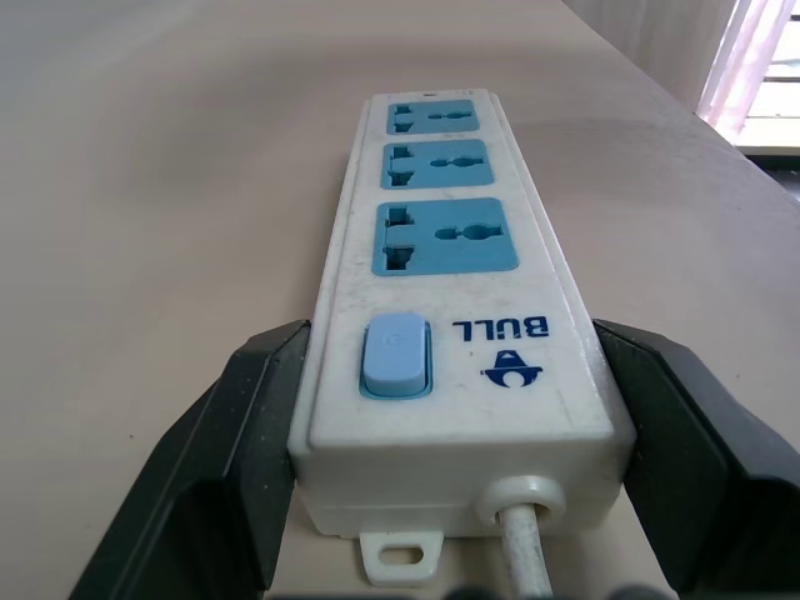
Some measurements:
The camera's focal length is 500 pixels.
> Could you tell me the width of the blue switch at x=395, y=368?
0.011 m.
